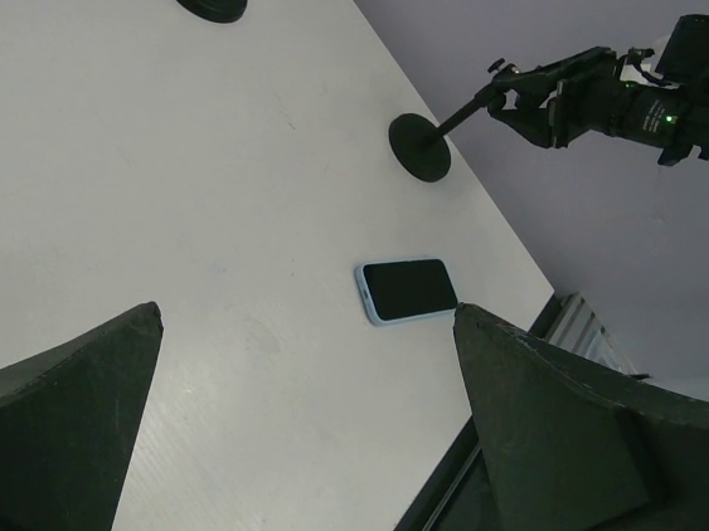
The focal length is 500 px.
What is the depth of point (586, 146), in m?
0.73
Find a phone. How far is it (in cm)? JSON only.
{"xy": [402, 290], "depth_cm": 58.9}
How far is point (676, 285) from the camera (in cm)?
73.0
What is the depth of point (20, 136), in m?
0.42
